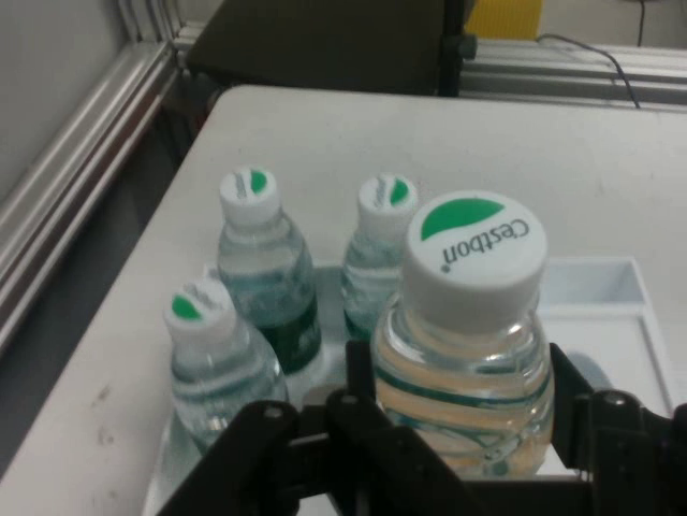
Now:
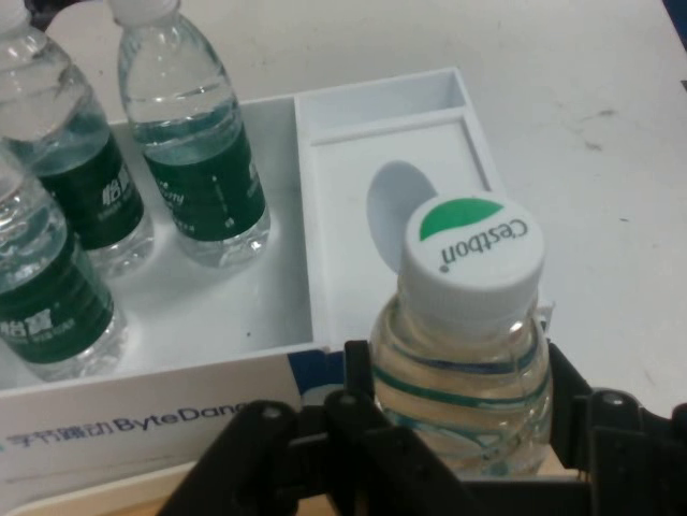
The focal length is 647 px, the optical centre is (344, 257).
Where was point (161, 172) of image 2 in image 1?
[360, 334]
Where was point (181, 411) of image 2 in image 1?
out of view
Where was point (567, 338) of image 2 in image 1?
out of view
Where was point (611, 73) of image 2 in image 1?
out of view
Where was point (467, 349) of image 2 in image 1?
moved
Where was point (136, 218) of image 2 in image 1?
[316, 353]
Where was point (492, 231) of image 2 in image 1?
moved
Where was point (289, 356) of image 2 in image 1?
out of view
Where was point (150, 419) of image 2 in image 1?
out of view
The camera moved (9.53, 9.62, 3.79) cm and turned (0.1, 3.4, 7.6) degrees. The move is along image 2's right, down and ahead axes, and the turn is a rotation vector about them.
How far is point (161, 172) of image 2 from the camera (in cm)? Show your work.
Match in image 1: (360, 334)
Lens distortion: small
Without the rotation = (360, 334) rotated by (-0.1, -3.4, -7.6) degrees = (332, 335)
Shift in x = 332 - 161 = 171 px
Pixels from centre = 332 - 344 = -12 px
Depth = (focal length * move right - pixels from centre * move ahead) / shift = (647 * 9.53 - (-12) * 3.79) / 171 = (6165.91 - (-45.48)) / 171 = 6211.39 / 171 = 36.3 cm
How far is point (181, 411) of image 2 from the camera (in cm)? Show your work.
Match in image 1: out of view, so can't triangulate
Estimated depth: about 31.9 cm
